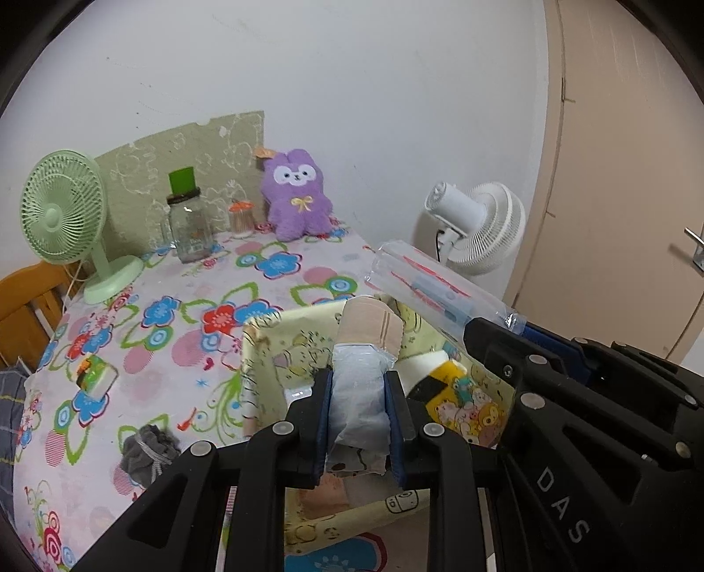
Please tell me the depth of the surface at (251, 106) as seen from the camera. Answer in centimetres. ~45 centimetres
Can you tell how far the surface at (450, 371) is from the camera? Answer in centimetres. ~20 centimetres
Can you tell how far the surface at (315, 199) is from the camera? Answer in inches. ~21 inches
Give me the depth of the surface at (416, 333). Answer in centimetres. ~25 centimetres
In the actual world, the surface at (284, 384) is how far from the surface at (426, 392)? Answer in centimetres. ~12 centimetres
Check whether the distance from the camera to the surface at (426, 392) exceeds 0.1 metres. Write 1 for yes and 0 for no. 1
